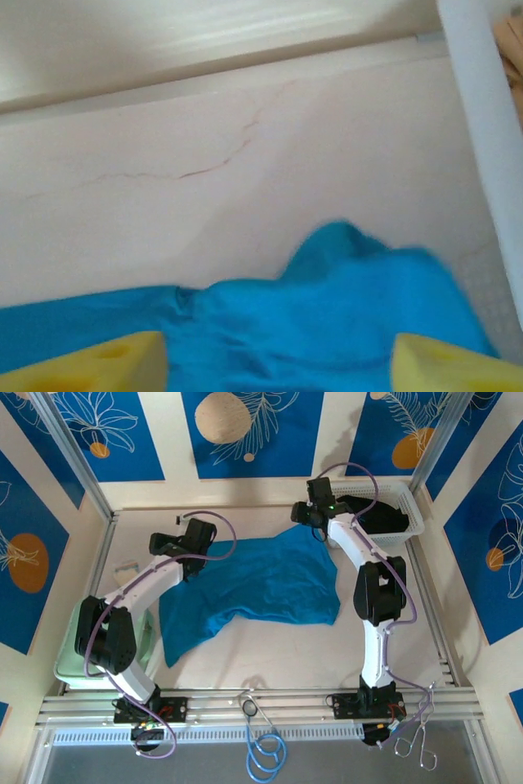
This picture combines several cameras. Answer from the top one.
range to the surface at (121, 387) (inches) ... 3
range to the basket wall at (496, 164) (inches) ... 6
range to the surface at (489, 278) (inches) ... 9
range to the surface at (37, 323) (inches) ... 12
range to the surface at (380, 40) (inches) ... 12
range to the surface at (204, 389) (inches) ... 10
